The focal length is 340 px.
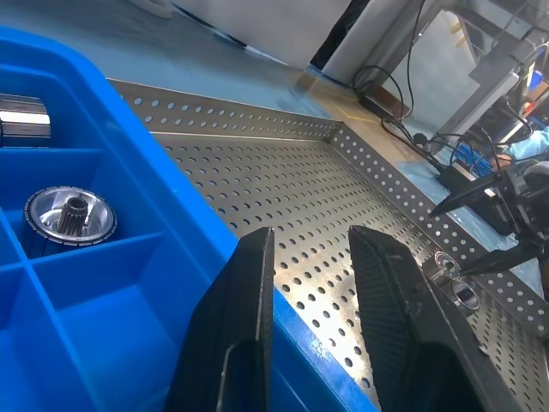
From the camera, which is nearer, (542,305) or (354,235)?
(354,235)

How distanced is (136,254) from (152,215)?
17 millimetres

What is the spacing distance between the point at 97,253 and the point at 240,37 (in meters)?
0.664

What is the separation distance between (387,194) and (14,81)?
0.435 meters

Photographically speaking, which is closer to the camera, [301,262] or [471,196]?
[301,262]

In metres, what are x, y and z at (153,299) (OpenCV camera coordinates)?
(-0.054, 0.042, 0.149)

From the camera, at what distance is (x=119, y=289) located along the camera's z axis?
14.8cm

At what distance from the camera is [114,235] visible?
149 millimetres

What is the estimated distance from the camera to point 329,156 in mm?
477

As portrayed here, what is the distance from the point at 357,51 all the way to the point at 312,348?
1.028 meters

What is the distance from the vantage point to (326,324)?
8.77 inches

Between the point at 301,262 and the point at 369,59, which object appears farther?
the point at 369,59

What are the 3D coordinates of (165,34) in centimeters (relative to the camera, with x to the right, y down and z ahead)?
(-15.0, -23.8, 46.2)

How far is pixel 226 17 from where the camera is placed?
0.633 meters

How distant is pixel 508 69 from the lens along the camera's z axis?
84.3 cm

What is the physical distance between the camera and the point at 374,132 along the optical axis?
79.2cm

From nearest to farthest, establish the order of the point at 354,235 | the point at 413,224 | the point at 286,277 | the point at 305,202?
the point at 354,235 → the point at 286,277 → the point at 305,202 → the point at 413,224

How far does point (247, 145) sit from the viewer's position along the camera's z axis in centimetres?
34.8

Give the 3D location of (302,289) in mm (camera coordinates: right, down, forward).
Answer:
(19, 58, 235)

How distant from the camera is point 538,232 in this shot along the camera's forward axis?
1.163 feet

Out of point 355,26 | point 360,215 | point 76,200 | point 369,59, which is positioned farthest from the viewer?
point 369,59

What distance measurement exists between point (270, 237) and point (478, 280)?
0.436 m

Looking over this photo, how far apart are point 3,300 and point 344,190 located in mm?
354
